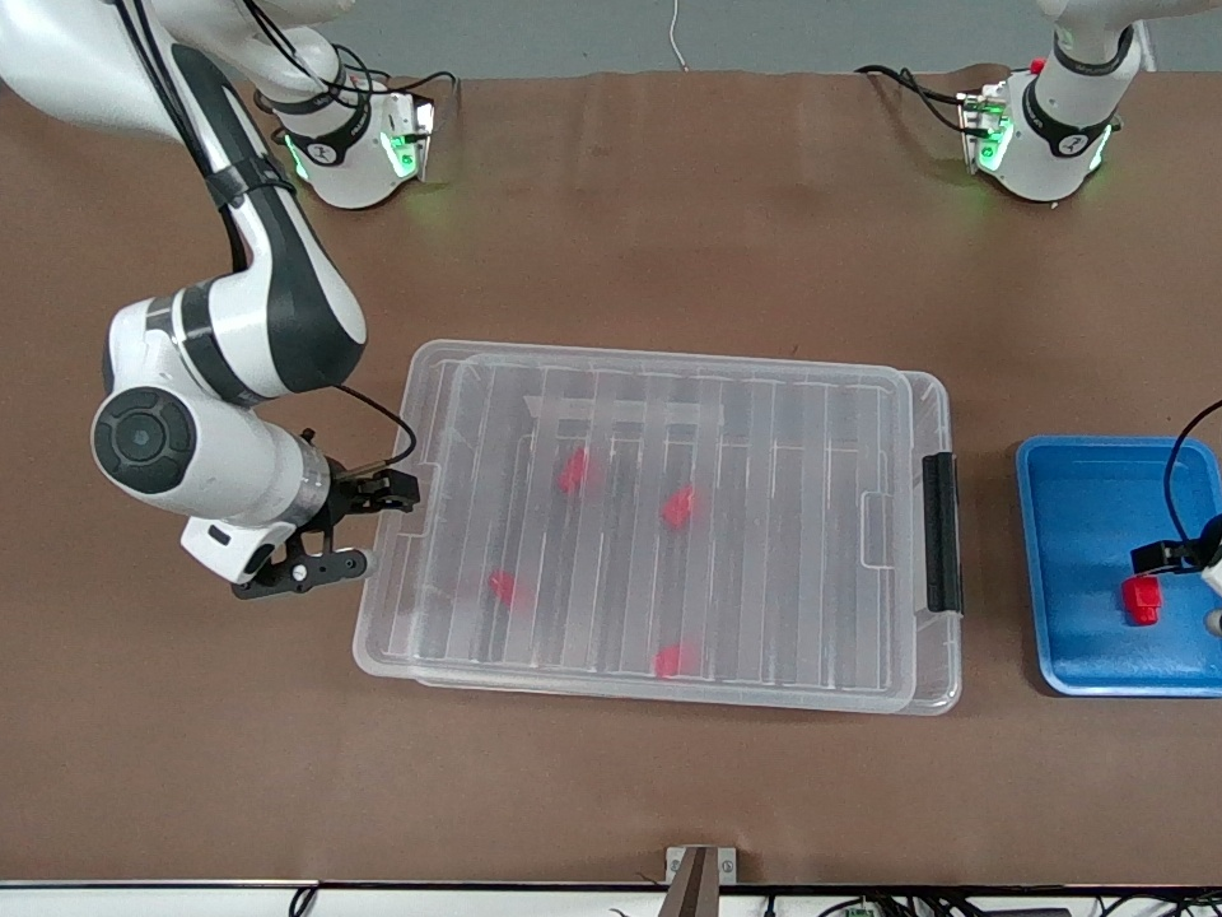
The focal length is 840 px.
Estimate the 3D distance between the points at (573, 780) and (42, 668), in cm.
69.1
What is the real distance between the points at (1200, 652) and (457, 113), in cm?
132.9
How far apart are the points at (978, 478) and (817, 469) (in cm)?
30.2
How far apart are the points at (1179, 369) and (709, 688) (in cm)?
82.4
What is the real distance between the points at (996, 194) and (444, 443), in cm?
91.1
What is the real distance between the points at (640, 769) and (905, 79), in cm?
112.0
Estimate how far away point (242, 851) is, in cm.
98.3
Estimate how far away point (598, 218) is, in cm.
128.5
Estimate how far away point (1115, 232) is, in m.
1.262
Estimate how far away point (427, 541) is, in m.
0.921
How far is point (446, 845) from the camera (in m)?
0.982
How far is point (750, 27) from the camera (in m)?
2.508
